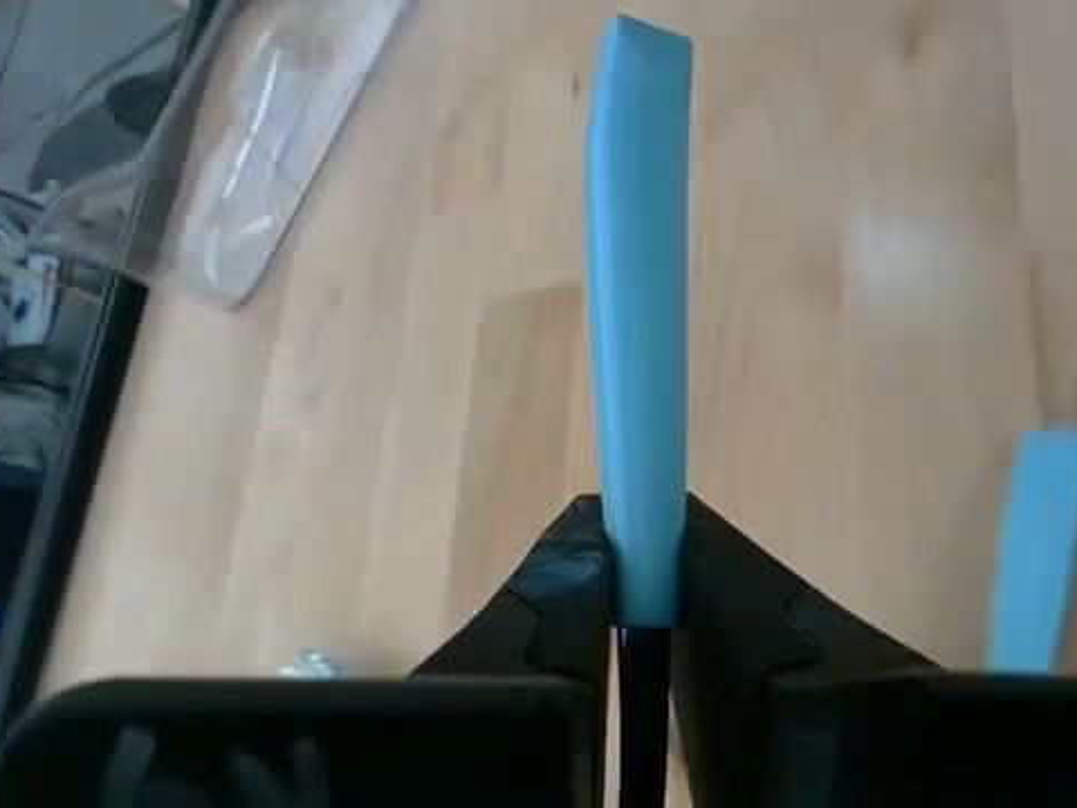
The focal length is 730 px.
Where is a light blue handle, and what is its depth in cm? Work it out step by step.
Position in the image: (638, 142)
Edge pixels: (591, 321), (685, 322)
Apparent size = √((685 - 591)² + (322 - 321)²) = 94 px
True size ≈ 1.3 cm
Depth = focal length · true size / apparent size = 730 · 1.3 / 94 = 10.1 cm
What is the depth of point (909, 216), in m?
0.209
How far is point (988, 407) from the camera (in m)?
0.183
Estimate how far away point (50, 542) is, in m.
0.433
